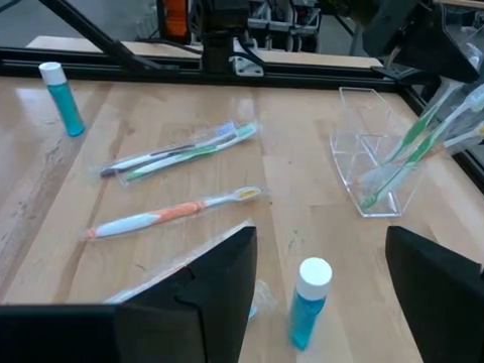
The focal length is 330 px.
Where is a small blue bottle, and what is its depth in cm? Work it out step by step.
Location: (51, 71)
Opposite edges: (48, 62), (77, 135)
Apparent size = √((77 − 48)² + (135 − 62)²) = 79 px
Real size ≈ 9.4 cm
Depth = focal length × real size / apparent size = 330 × 9.4 / 79 = 39.3 cm
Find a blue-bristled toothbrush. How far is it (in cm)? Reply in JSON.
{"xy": [249, 129], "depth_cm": 47.1}
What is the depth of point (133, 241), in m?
0.324
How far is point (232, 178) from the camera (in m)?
0.410
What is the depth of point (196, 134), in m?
0.471
